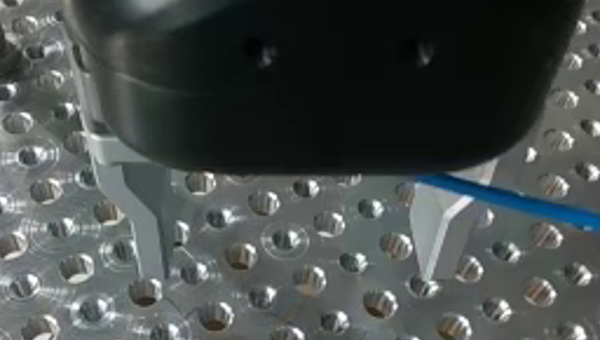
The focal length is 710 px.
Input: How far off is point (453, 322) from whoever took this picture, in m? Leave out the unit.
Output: 0.19
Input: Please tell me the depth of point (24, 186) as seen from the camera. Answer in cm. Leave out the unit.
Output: 20
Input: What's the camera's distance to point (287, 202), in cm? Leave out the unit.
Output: 21
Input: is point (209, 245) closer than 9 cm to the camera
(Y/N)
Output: N.
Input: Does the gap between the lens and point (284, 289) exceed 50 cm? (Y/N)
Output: N.
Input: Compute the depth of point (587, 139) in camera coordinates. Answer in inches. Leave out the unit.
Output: 10
